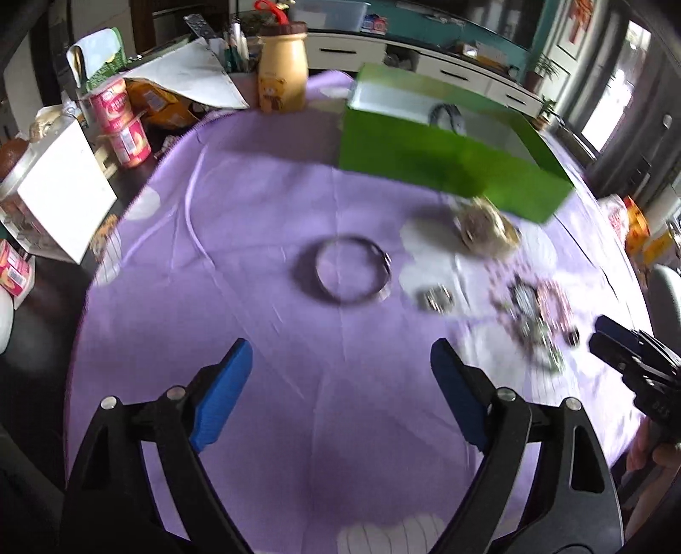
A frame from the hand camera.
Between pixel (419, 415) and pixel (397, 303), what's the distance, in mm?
Approximately 83 millimetres
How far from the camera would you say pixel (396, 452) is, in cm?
Approximately 13.4 centimetres
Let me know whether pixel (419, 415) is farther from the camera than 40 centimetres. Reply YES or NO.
NO
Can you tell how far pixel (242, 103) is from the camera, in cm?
Approximately 27.6 centimetres
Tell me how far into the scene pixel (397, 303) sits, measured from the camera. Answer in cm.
Approximately 18.9 centimetres
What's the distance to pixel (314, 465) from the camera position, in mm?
Approximately 126 millimetres
